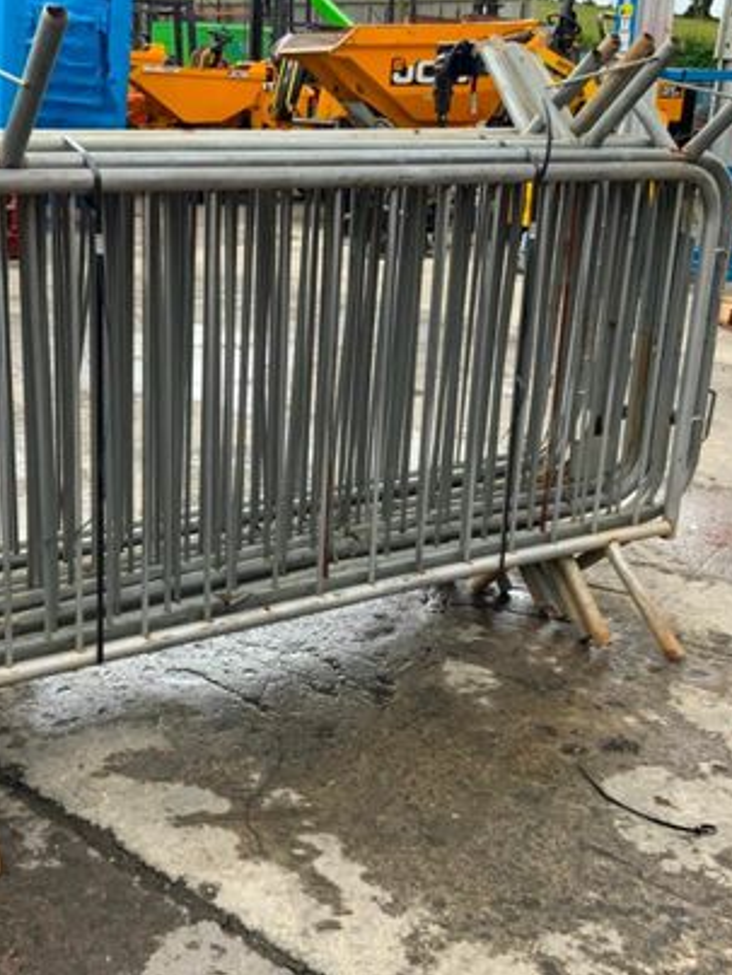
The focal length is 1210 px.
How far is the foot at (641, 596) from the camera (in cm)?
302.2
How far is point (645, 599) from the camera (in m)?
3.003
